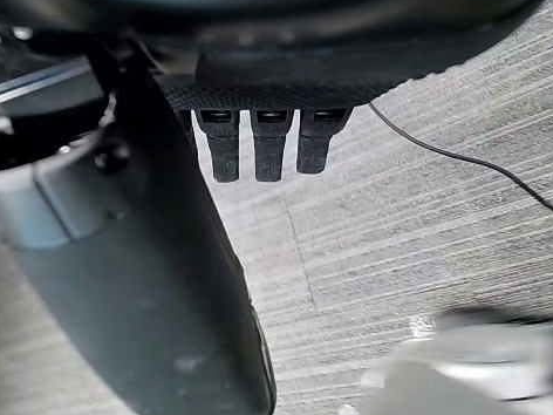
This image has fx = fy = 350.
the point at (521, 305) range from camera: 538 millimetres
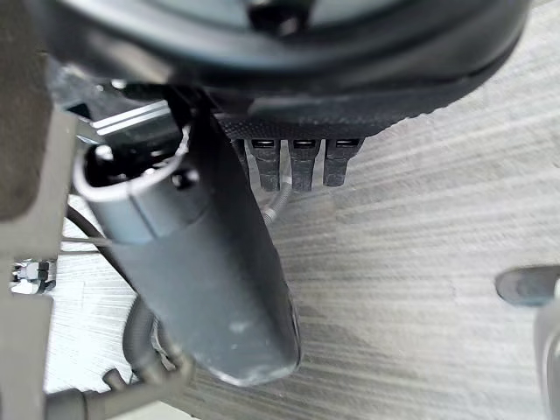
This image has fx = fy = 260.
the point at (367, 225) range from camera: 649 millimetres
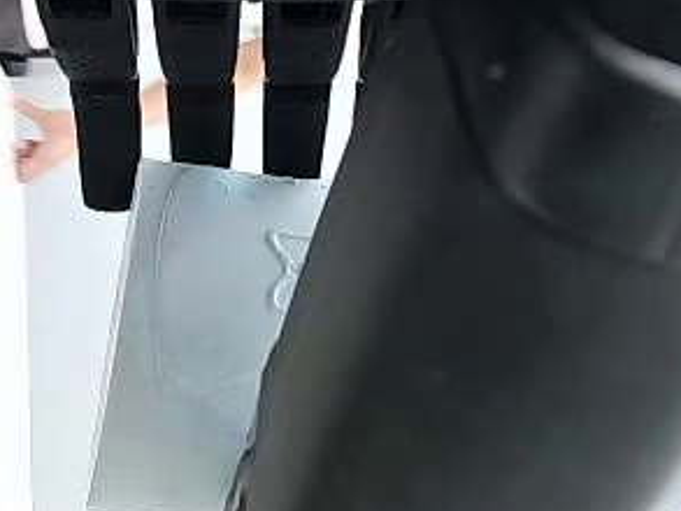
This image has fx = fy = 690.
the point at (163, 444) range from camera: 120 millimetres
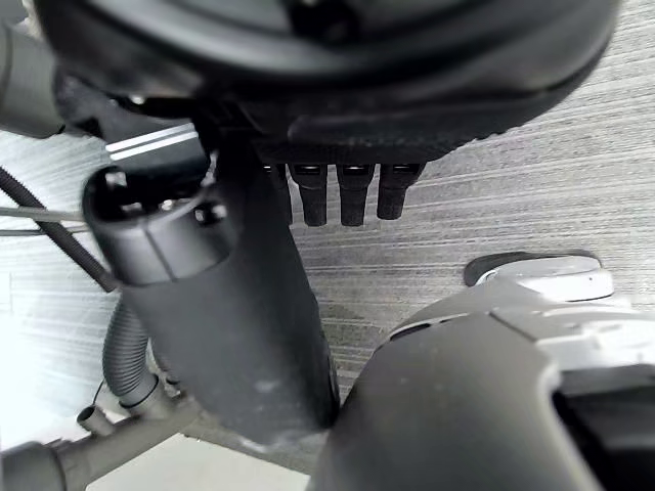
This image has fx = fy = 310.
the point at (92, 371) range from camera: 1043 millimetres
